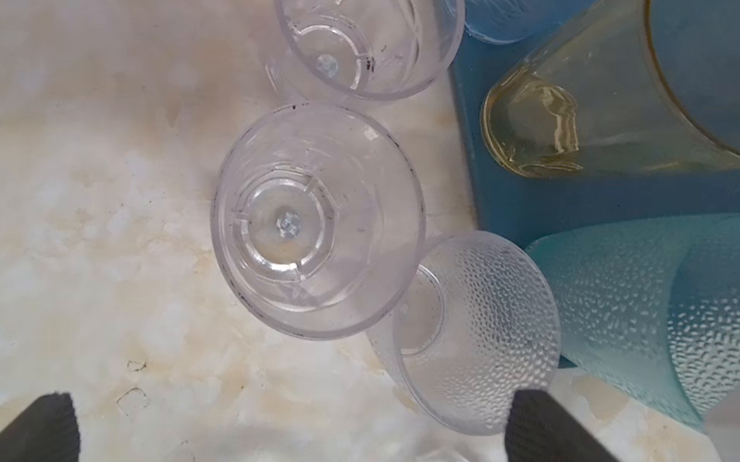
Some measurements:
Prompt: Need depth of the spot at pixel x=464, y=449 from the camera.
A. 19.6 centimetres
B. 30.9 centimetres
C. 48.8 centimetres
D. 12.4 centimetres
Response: B

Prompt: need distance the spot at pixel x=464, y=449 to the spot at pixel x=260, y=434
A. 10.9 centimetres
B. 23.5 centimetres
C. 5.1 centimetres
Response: A

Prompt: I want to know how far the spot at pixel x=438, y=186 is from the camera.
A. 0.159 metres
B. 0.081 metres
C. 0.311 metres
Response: C

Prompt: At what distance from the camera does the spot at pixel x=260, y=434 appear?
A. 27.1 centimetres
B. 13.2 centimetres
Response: A

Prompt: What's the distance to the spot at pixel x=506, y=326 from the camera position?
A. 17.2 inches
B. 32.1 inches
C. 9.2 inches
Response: C

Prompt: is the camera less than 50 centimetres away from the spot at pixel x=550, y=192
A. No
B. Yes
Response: B

